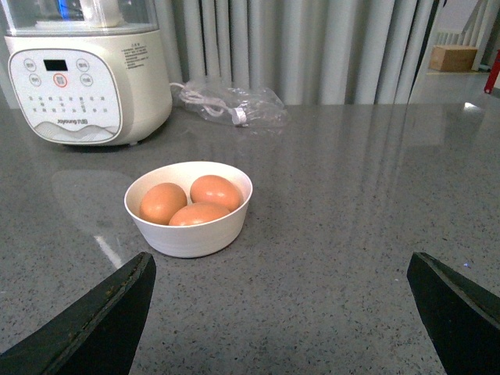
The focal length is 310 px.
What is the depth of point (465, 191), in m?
0.37
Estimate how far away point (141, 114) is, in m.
0.46
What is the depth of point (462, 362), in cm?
7.8
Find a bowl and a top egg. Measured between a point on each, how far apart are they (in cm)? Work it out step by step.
Bowl: at (190, 241), depth ≈ 25.2 cm
Top egg: at (211, 187), depth ≈ 30.2 cm
Offset across the image ≈ 4.6 cm
Depth offset = 30.2 − 25.2 = 5.0 cm
Straight-line distance = √(offset across the image² + depth offset²) = √(4.6² + 5.0²) = 6.8 cm
